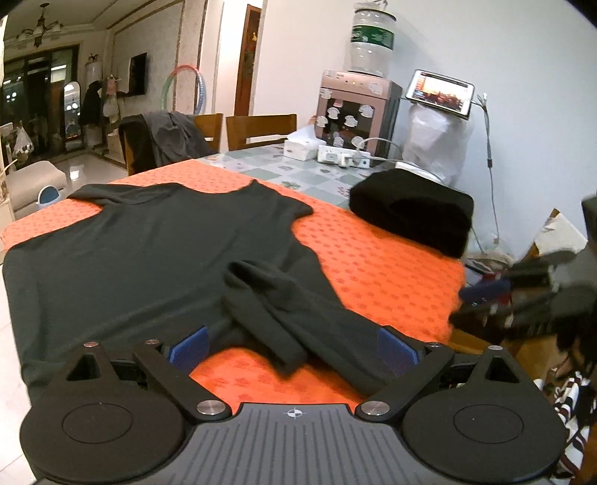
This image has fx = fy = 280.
depth of the pale checked table cover at (291, 172): 30.8 inches
orange patterned tablecloth (x, y): (373, 261)
dark grey long-sleeved shirt position in the image: (149, 243)
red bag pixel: not in this picture
